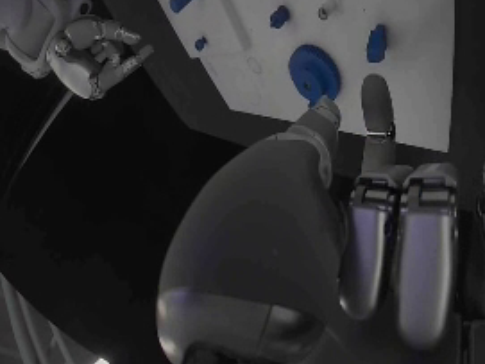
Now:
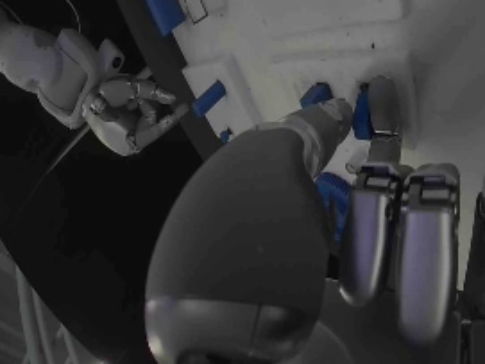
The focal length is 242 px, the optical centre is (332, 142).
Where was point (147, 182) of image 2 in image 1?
[121, 145]
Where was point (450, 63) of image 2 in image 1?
out of view
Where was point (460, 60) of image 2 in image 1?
out of view
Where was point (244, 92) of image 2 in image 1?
out of view
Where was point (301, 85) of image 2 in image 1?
out of view
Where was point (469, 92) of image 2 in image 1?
out of view
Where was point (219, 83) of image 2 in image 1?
out of view
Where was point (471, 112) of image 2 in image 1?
out of view
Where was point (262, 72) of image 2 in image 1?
out of view
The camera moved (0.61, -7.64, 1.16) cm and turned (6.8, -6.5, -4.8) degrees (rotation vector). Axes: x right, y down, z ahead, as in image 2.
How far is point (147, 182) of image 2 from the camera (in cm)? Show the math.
Match in image 1: (121, 145)
Lens distortion: too large to triangulate
Depth ≈ 67.5 cm
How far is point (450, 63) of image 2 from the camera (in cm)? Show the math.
Match in image 1: out of view, so can't triangulate
Depth ≈ 10.8 cm
